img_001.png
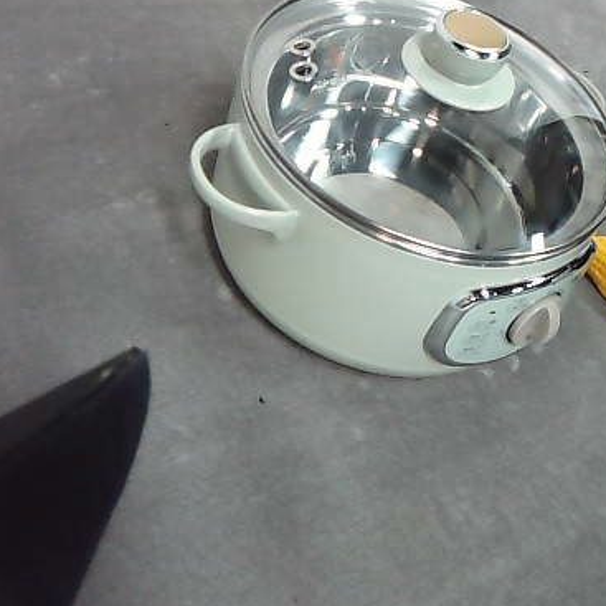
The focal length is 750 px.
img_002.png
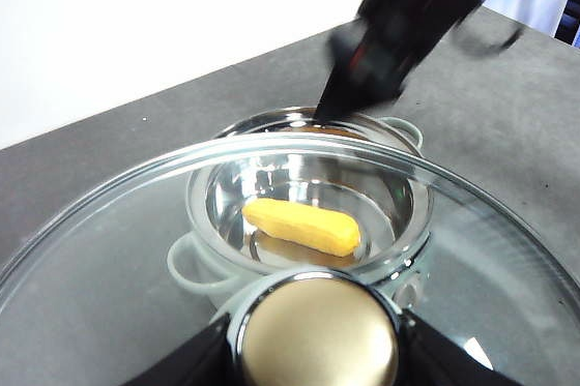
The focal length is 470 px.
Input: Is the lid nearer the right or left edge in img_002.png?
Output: left
